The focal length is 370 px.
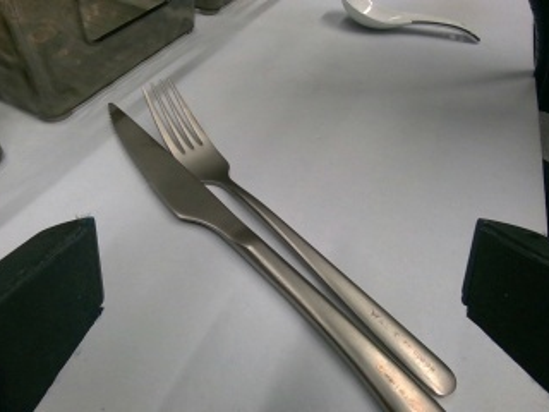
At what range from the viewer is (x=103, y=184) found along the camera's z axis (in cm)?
18.0

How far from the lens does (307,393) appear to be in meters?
0.135

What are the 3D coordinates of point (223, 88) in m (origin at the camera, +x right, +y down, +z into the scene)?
(-0.034, -0.078, 0.246)

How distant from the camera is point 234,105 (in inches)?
9.30

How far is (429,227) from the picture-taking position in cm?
19.6

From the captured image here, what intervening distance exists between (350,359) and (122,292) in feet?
0.304

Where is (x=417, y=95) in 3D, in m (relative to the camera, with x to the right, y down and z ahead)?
(0.103, -0.080, 0.277)

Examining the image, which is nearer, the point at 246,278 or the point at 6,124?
the point at 246,278

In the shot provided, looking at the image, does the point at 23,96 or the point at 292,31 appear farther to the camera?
the point at 292,31

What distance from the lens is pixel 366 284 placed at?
168mm

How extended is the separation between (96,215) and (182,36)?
176 millimetres

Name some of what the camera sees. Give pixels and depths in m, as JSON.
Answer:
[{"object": "knife", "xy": [229, 232], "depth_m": 0.168}, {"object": "spoon", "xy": [400, 19], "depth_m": 0.336}]

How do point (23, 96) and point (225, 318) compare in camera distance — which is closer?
point (225, 318)

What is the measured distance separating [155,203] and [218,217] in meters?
0.033

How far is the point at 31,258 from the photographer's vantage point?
0.064 m

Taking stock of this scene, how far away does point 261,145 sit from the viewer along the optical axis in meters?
0.216

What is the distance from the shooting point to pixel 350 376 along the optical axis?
5.55 inches

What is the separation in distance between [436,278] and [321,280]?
0.055 m
